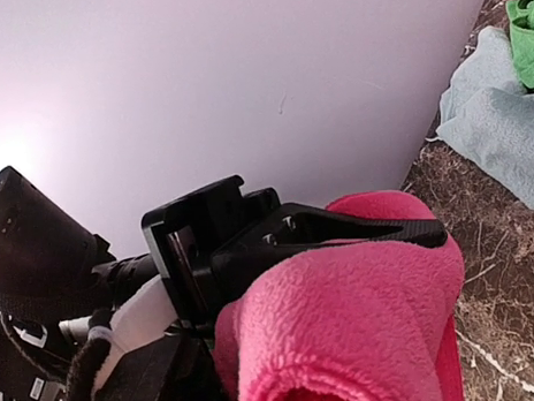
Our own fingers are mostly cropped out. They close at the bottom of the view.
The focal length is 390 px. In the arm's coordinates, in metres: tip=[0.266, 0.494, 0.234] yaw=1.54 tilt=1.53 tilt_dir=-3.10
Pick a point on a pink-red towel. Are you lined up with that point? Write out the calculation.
Pink-red towel: pixel (337, 343)
Going straight down, the gripper lands at: (309, 384)
Gap right in the picture ≈ 0.034 m
Gap up in the picture ≈ -0.013 m, ignoring height (the point only appears above the landing spot because of the viewpoint)
Picture right, in the arm's axes = (cos(yaw), sin(yaw)) = (cos(1.54), sin(1.54)) = (0.031, 1.000)
Picture up, in the arm's axes = (-sin(yaw), cos(yaw)) = (-1.000, 0.031)
Move = gap right × picture right + gap up × picture up = 0.034 × (0.031, 1.000) + (-0.013) × (-1.000, 0.031) = (0.014, 0.034) m
Goal = tip + move = (0.266, 0.494) + (0.014, 0.034) = (0.280, 0.528) m
Distance to move = √(0.014² + 0.034²) = 0.037 m
Lined up (within 0.02 m)? 0.037 ≥ 0.02, so no
